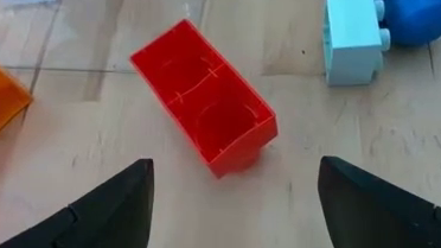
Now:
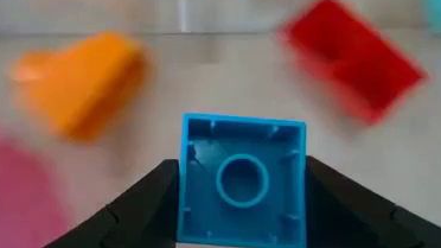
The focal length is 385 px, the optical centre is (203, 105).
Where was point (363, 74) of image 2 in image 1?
[222, 115]
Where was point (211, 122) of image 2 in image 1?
moved
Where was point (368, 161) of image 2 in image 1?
[230, 225]
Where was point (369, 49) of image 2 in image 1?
[222, 84]
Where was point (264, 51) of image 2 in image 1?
[146, 92]
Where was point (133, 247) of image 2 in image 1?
on the gripper
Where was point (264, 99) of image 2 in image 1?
[133, 142]
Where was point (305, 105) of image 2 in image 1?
[169, 152]
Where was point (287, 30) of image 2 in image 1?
[137, 59]
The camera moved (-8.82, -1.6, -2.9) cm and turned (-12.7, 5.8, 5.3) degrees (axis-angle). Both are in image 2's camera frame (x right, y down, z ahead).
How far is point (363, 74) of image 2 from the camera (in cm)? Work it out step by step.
Same point in image 1: (222, 115)
Lens distortion: small
Without the rotation = (222, 115) rotated by (12.7, -5.8, -5.3) degrees = (180, 29)
Disparity in x = 180 - 363 = -183 px
Pixels from centre = 180 - 203 = -23 px
Depth = (focal length * move right - pixels from centre * move ahead) / disparity = (385 * (-8.82) - (-23) * (-2.9)) / (-183) = (-3395.7 - 66.7) / (-183) = -3462.4 / (-183) = 18.9 cm
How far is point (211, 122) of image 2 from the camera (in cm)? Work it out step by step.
Same point in image 1: it moved, so can't triangulate
Depth by eye: about 9.6 cm
